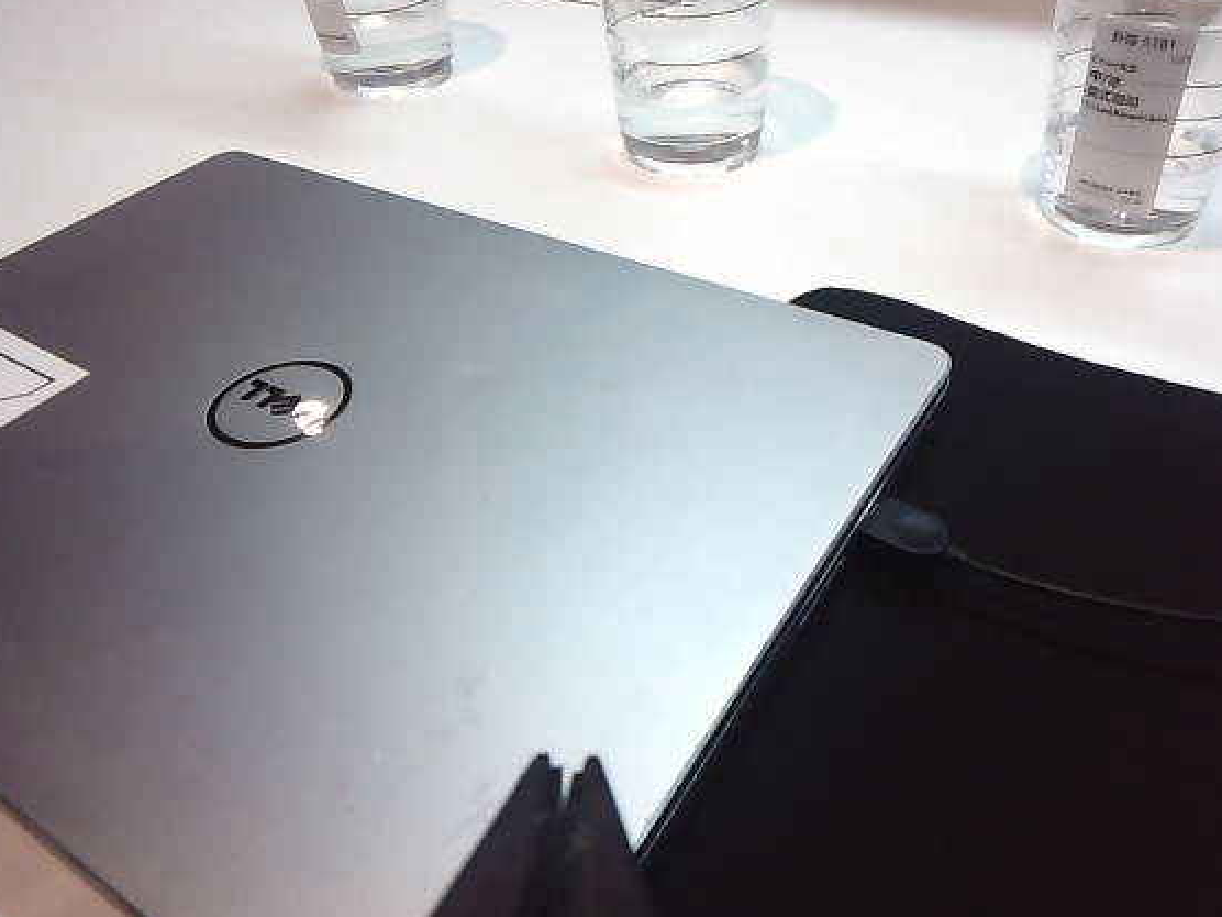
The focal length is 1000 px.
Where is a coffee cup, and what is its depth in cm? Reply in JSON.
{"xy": [686, 20], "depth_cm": 40.1}
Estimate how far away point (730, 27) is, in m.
0.407
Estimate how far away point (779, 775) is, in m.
0.213
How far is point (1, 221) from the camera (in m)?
0.442
